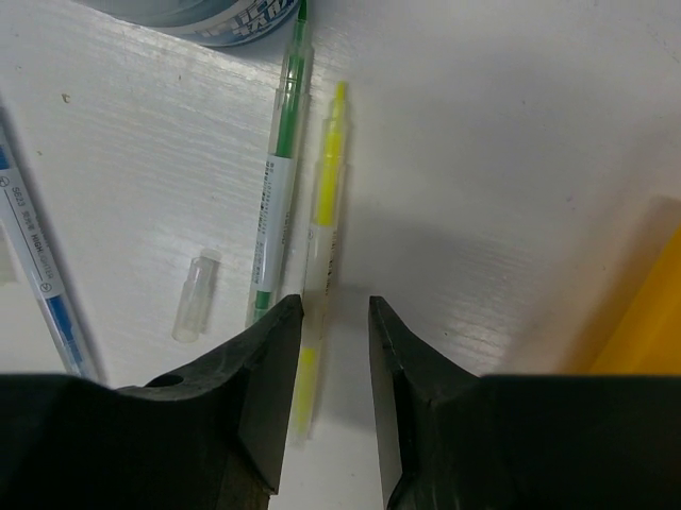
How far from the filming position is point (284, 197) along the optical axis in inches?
5.61

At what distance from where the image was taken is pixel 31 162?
0.15m

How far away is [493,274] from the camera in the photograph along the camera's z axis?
15.2cm

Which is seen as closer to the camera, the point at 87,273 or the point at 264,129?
the point at 264,129

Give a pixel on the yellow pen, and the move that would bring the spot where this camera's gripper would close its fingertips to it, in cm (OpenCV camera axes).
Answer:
(325,250), offset (-0.3, -2.0, 0.2)

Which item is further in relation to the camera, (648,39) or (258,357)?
(648,39)

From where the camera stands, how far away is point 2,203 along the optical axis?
5.95 inches

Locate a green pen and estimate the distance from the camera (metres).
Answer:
[275,202], 0.143 metres

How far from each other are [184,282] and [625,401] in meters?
0.15

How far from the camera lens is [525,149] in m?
0.14

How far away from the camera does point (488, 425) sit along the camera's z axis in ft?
0.12

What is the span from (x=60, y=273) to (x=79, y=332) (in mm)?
26

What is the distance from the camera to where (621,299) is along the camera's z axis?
0.502 ft

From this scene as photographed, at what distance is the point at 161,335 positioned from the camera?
0.548ft

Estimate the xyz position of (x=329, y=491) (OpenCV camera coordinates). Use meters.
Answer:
(-0.009, 0.111, 0.191)

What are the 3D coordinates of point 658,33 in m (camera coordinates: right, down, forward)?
(0.093, -0.066, 0.124)

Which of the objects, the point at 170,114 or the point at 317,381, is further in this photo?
the point at 317,381

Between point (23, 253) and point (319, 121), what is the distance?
123 millimetres

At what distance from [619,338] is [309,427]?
0.12 metres
